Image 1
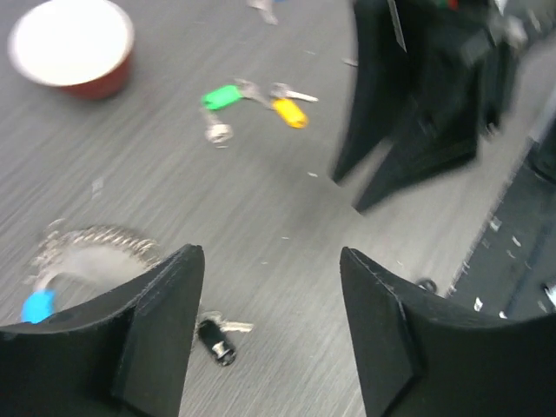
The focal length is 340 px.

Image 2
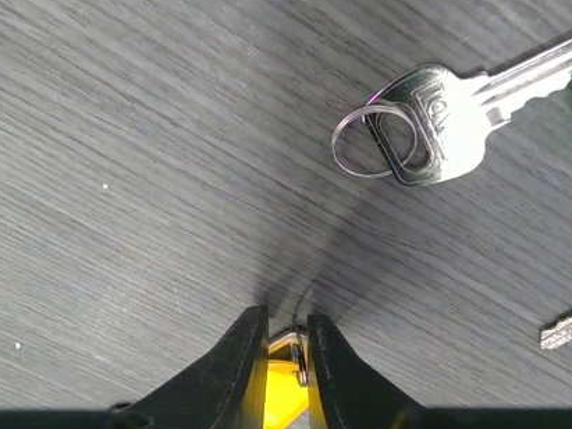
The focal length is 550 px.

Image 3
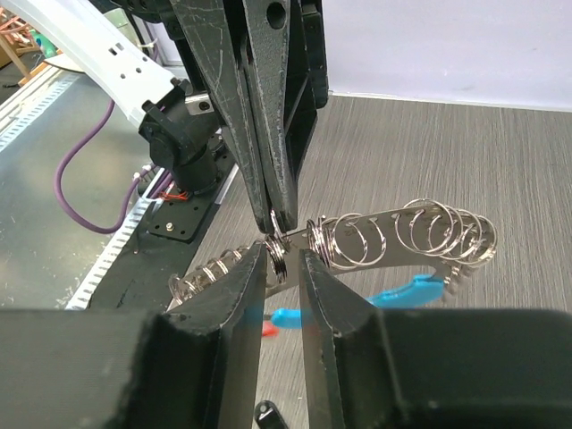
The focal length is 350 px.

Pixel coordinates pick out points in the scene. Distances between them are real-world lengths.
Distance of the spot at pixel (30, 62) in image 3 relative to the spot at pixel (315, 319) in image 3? ~315.0 cm
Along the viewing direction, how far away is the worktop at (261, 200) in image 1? ~37.6 cm
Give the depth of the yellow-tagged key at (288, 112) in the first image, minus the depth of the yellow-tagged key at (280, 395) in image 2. 24.7 cm
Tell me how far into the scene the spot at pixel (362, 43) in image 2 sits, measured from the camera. ~10.6 cm
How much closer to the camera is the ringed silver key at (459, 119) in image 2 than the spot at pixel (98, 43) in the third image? 25.3 cm
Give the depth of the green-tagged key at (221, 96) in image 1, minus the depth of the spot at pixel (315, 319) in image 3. 33.2 cm
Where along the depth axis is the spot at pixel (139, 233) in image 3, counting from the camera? ~47.1 cm
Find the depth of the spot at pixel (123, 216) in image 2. ~13.8 cm
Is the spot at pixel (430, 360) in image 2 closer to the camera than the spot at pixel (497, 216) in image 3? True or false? True
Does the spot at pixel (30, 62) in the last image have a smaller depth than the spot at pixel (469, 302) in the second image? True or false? False
